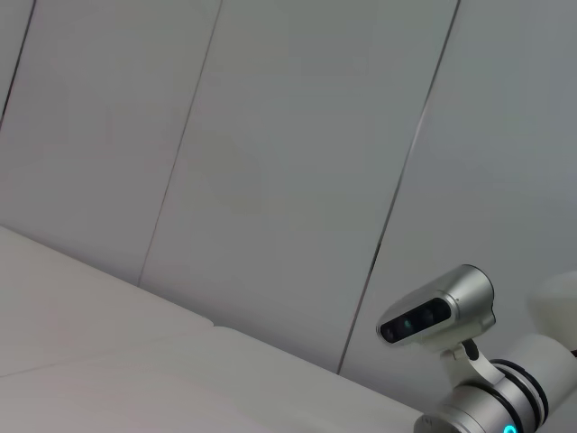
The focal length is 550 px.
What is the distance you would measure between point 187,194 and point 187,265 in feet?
0.411

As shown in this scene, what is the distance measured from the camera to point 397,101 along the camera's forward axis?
0.842 metres

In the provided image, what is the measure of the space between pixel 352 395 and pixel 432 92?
453mm

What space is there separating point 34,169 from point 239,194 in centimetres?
43.6

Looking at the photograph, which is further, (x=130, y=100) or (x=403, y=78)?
(x=130, y=100)

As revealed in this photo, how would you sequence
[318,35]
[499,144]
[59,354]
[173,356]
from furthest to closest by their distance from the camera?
[318,35] → [499,144] → [173,356] → [59,354]

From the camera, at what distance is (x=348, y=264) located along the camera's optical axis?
0.859 meters

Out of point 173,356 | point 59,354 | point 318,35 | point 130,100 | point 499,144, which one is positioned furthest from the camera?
point 130,100

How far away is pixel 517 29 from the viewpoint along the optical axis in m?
0.787

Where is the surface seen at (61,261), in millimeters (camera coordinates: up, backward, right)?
(-73, -976, -390)

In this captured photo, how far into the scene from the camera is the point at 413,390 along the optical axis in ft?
2.687

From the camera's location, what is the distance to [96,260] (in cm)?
102.4

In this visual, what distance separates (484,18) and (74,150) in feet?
2.444

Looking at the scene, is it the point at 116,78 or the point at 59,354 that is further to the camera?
the point at 116,78

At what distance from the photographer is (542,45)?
774 mm

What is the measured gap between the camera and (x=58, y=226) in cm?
105.5

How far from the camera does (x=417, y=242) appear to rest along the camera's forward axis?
2.698 ft

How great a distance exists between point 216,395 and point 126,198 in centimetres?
51.0

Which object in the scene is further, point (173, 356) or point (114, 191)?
point (114, 191)

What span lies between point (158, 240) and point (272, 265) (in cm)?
22.4

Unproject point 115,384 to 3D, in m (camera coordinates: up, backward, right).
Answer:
(-0.166, -0.559, -0.168)

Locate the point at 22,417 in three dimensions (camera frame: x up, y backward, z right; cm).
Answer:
(-16.0, -44.9, -21.0)

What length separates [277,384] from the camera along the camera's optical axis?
0.694m
